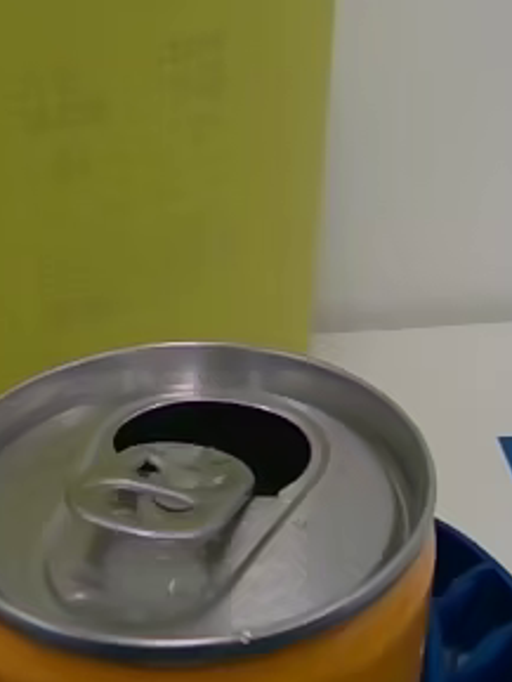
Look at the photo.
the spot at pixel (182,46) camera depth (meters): 0.172
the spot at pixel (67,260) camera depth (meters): 0.184
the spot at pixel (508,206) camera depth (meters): 0.387
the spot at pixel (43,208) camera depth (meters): 0.176
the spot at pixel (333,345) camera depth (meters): 0.389
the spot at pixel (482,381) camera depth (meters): 0.362
